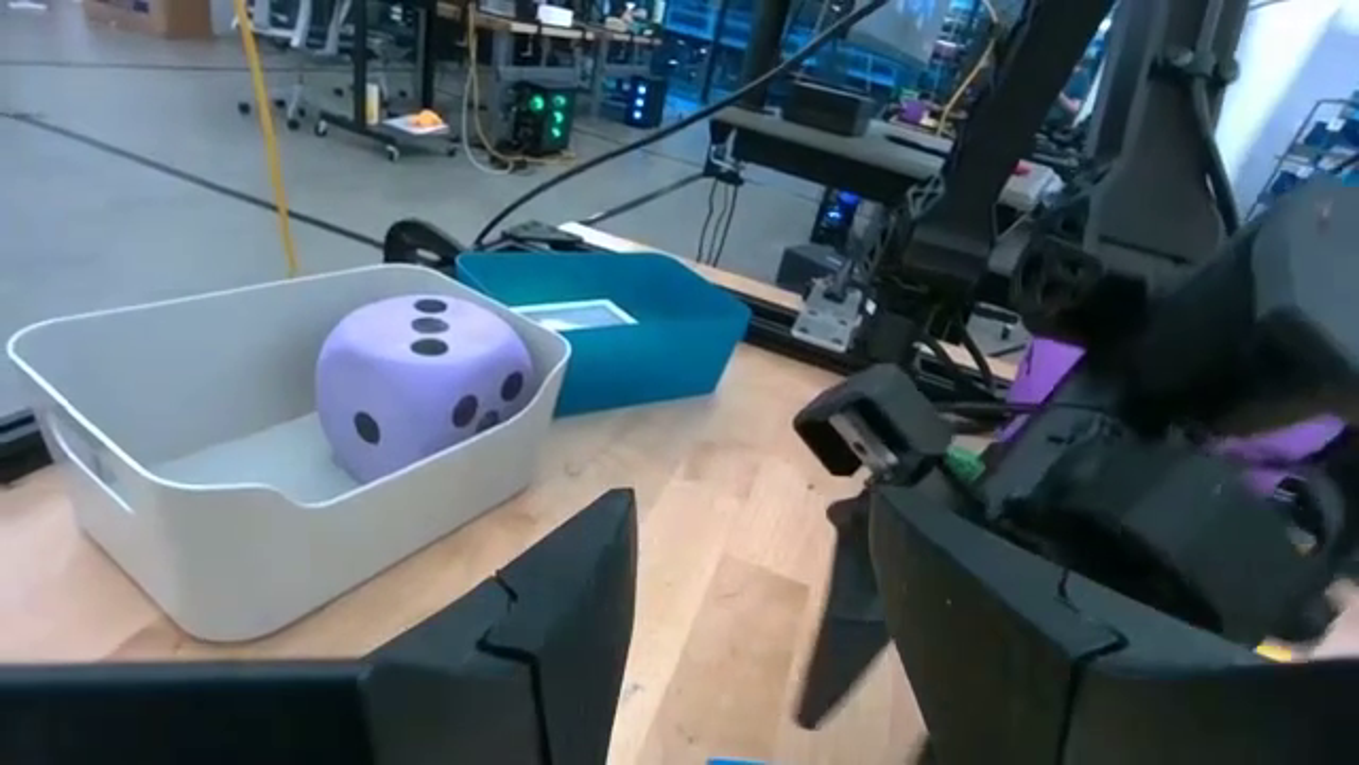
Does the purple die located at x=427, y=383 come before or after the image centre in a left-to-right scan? before
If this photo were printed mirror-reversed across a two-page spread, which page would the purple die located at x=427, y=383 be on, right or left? right
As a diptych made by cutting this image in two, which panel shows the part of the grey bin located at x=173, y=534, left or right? left
